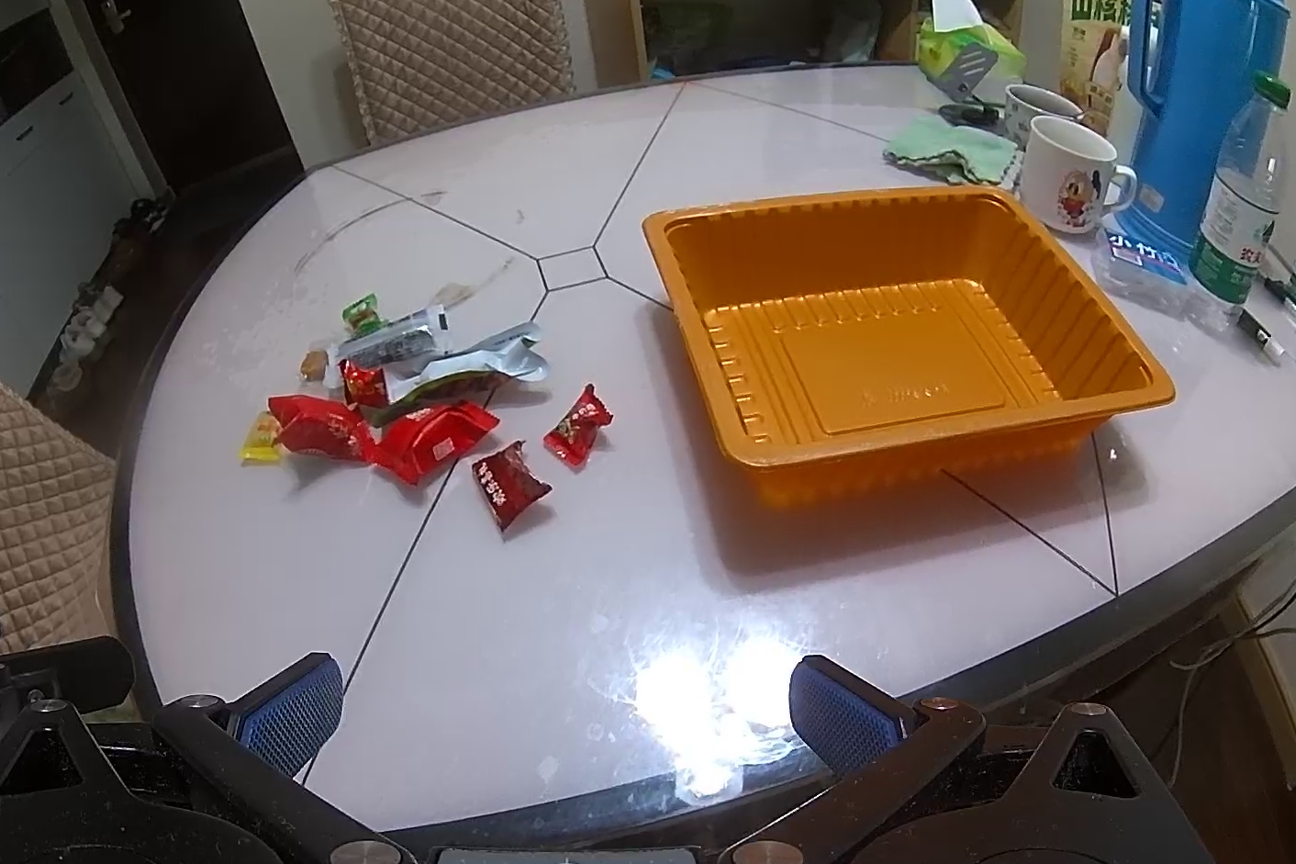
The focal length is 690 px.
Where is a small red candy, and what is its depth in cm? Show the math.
Pixel: (315, 426)
Endpoints: (317, 455), (325, 399)
Span in pixels = √((325 − 317)² + (455 − 399)²) = 57 px
Real span ≈ 3.4 cm
Depth = focal length × real span / span in pixels = 690 × 3.4 / 57 = 41.2 cm
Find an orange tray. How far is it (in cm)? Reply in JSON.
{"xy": [870, 339], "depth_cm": 40.4}
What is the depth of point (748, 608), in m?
0.315
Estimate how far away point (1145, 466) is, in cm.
31.3
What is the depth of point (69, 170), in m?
2.034
